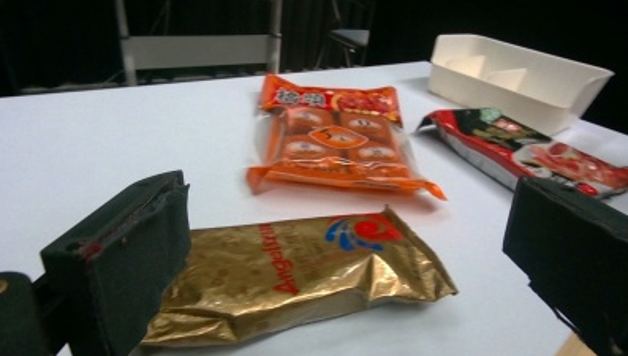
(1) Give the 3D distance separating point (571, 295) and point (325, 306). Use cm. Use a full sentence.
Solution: The distance from point (571, 295) to point (325, 306) is 13cm.
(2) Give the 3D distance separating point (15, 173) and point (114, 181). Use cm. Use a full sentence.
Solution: The distance from point (15, 173) to point (114, 181) is 8cm.
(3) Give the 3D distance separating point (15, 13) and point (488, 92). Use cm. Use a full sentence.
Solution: The distance from point (15, 13) to point (488, 92) is 208cm.
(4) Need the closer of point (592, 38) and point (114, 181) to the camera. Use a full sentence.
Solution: The nearer to the camera, of point (592, 38) and point (114, 181), is point (114, 181).
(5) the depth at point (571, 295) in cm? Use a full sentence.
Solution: In this image, the depth of point (571, 295) is roughly 7cm.
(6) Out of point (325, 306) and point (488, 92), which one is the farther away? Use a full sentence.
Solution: Seen from the camera, of point (325, 306) and point (488, 92) the further one is point (488, 92).
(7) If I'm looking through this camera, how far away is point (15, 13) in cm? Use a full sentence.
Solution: Point (15, 13) appears at a camera distance of 160cm.
